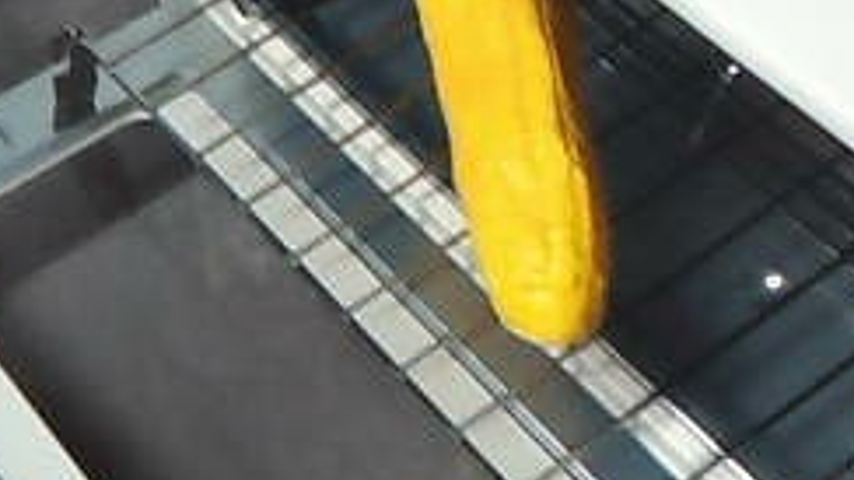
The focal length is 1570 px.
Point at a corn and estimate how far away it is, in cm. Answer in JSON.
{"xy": [498, 12], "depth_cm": 39.7}
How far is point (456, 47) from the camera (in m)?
0.40
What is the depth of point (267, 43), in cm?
52.2
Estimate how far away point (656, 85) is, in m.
0.52
